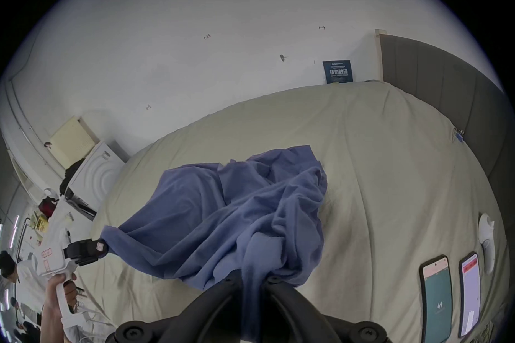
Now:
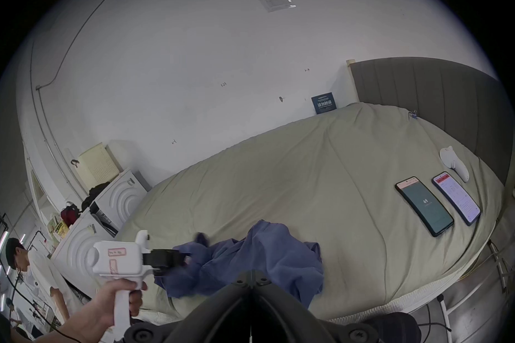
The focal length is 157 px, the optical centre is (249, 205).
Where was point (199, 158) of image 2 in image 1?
[178, 125]
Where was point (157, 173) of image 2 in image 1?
[134, 141]
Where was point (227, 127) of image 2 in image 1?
[210, 89]
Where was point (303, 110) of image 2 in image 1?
[311, 76]
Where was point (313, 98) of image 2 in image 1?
[324, 63]
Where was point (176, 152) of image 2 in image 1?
[152, 118]
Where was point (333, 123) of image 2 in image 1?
[352, 106]
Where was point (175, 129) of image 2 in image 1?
[149, 92]
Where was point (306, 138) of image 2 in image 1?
[311, 124]
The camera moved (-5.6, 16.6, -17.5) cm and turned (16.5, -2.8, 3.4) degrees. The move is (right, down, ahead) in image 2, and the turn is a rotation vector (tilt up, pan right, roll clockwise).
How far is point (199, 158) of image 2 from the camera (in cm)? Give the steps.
Match in image 1: (178, 125)
Lens distortion: too large to triangulate
Estimated depth ≈ 134.4 cm
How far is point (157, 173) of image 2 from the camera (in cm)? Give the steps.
Match in image 1: (134, 141)
Lens distortion: too large to triangulate
Estimated depth ≈ 147.6 cm
